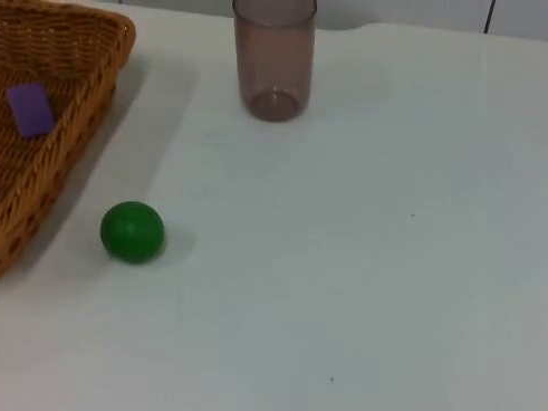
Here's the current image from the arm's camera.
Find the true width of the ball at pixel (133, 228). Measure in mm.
Just about 44 mm.
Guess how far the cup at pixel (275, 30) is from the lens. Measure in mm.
538 mm or so.
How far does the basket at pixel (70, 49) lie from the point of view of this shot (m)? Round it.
Roughly 0.62 m.
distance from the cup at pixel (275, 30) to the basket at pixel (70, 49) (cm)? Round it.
Straight line: 21 cm.
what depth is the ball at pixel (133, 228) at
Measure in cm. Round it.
Approximately 48 cm.
